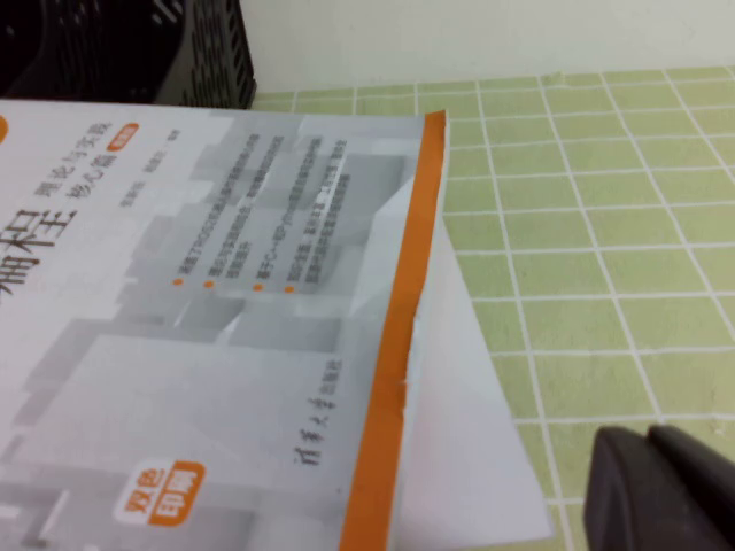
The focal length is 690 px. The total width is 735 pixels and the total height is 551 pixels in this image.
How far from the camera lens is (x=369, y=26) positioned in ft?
1.763

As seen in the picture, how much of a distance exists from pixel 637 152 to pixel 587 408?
233mm

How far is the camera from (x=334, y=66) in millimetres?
555

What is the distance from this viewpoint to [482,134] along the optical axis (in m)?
0.509

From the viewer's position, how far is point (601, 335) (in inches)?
14.42

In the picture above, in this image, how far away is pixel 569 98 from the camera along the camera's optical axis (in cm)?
54.3

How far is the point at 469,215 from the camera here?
17.43 inches

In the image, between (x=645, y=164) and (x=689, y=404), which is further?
(x=645, y=164)

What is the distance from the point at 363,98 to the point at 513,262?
0.214 m

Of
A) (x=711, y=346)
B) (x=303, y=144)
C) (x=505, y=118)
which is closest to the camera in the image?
(x=303, y=144)

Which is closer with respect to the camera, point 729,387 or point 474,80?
point 729,387

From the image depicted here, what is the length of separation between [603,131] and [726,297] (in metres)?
0.173

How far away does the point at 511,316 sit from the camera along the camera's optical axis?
378mm

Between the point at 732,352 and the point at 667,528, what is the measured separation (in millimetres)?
312

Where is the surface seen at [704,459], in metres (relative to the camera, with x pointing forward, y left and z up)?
(0.100, -0.049, -0.025)

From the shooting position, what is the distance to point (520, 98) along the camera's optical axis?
0.545m

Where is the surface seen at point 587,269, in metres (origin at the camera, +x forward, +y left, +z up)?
(0.404, -0.133, 0.008)

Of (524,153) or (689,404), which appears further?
(524,153)

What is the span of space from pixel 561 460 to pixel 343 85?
365 mm

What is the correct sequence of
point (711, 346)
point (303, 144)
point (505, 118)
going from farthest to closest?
point (505, 118)
point (711, 346)
point (303, 144)

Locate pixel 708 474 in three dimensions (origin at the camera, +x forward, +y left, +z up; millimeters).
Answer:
(96, -48, -26)

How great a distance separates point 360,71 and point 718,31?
0.288 meters

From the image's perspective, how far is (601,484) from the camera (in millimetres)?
109
